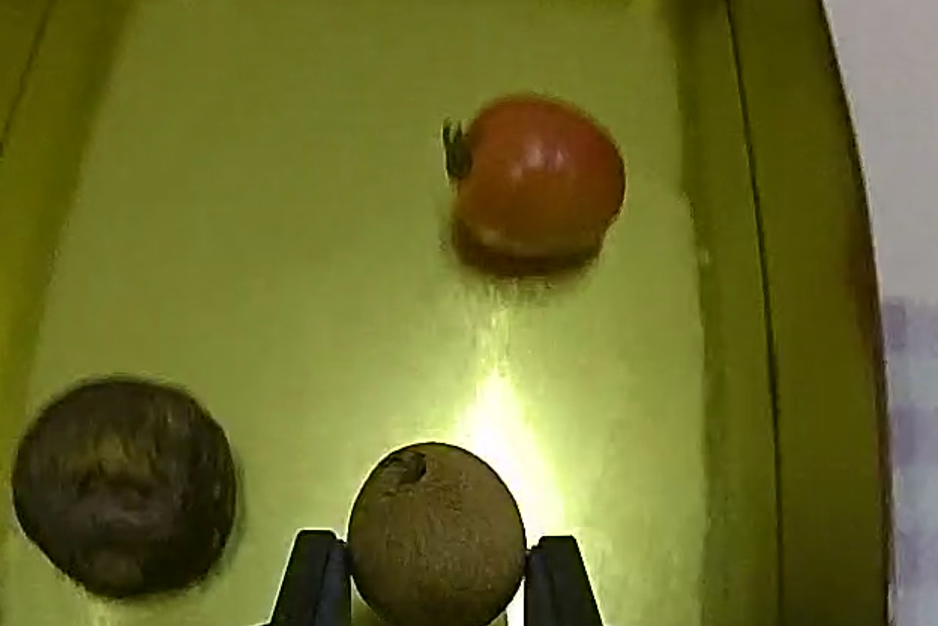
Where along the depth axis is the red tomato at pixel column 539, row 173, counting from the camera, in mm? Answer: The depth is 170 mm.
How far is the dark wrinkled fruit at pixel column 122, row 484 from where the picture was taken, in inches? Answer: Maybe 5.7 in.
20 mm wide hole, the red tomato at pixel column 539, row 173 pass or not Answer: no
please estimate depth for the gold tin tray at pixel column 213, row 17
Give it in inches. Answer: Roughly 8.3 in.
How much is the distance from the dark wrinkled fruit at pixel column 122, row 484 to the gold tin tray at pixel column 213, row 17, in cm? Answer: My estimate is 12.1 cm.
